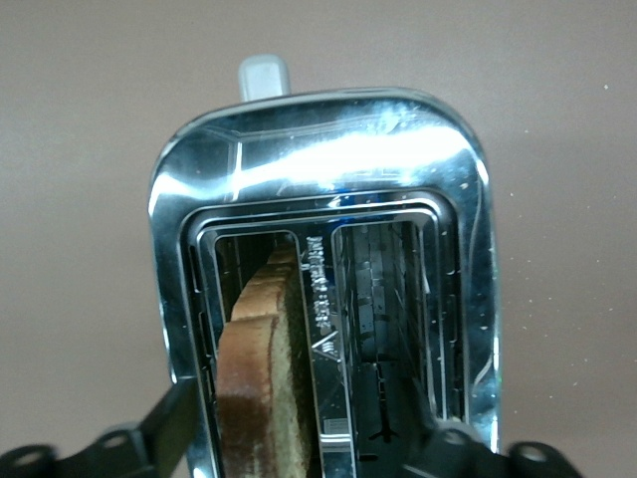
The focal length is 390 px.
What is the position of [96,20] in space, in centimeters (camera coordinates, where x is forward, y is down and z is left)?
(33.1, -19.3, 19.6)

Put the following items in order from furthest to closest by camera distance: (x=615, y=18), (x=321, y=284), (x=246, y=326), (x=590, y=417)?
(x=590, y=417) → (x=615, y=18) → (x=321, y=284) → (x=246, y=326)

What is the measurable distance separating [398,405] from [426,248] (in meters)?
0.063

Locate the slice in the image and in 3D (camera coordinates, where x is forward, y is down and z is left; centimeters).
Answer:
(261,383), at (13.0, 4.8, 2.1)

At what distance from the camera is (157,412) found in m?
0.124

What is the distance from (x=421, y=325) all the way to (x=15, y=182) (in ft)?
1.299

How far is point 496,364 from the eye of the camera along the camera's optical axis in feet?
0.551

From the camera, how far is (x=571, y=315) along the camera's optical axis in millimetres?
345

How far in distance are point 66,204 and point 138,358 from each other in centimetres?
16.5

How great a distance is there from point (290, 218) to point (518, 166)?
250 millimetres

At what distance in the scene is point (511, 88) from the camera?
0.317m

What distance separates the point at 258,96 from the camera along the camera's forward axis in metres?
0.195

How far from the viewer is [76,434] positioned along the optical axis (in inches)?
15.92

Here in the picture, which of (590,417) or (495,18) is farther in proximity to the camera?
(590,417)

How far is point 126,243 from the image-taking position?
36.4 cm

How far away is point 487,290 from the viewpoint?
0.162 metres

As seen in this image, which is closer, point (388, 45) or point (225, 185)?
point (225, 185)

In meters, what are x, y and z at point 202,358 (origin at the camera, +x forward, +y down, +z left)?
(0.179, 0.054, 0.055)
